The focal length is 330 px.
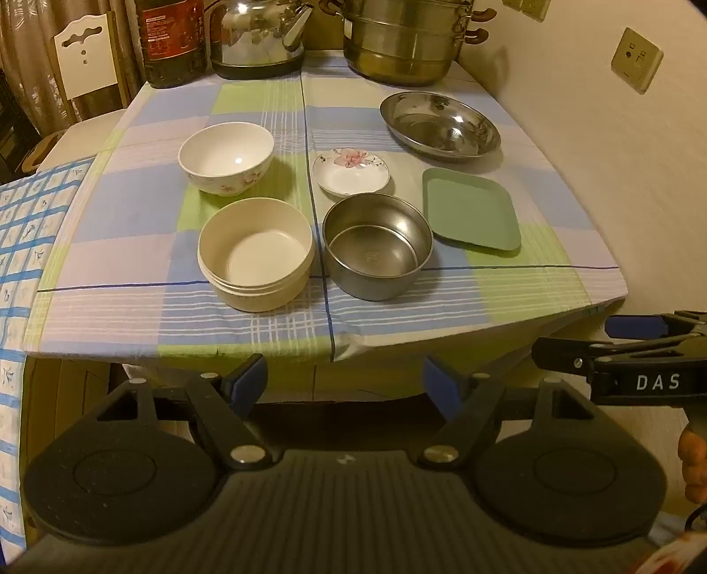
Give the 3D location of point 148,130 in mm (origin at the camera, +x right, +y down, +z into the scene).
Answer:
(-363, -276, 482)

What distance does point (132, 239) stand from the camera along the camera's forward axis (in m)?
0.35

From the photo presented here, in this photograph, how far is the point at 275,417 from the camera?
0.90m

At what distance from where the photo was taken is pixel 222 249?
0.34 metres

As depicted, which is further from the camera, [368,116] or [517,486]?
[368,116]

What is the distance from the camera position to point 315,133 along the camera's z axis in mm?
497

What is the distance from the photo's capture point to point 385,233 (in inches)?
14.95

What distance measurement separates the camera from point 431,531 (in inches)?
1.57

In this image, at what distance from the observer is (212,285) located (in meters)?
0.29

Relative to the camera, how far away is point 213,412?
75 millimetres

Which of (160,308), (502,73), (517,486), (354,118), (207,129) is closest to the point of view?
(517,486)

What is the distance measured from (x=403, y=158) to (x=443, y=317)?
0.27 metres

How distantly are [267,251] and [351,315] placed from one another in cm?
11.7

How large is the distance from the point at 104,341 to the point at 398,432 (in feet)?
2.75

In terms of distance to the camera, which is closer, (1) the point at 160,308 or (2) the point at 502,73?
(1) the point at 160,308

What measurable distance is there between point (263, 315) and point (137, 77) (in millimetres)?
1717

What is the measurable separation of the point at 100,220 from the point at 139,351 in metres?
0.22

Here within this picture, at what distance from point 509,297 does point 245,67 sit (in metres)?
0.67

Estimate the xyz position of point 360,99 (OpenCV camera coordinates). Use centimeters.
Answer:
(2.8, -35.4, 57.3)

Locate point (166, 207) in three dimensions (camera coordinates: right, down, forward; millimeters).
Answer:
(-237, -97, 383)

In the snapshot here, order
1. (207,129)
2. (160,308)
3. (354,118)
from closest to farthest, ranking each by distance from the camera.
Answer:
(160,308)
(207,129)
(354,118)

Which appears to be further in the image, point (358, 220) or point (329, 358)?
point (358, 220)

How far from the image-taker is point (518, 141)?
553mm
